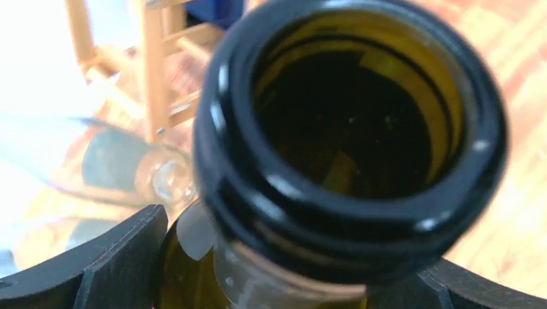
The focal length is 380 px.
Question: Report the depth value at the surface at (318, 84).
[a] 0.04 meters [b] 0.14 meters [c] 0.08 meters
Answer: [c] 0.08 meters

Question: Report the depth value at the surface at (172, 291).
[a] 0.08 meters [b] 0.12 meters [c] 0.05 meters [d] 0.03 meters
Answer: [b] 0.12 meters

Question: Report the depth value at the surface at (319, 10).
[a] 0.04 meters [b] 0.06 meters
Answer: [b] 0.06 meters

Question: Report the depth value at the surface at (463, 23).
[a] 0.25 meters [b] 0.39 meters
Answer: [b] 0.39 meters

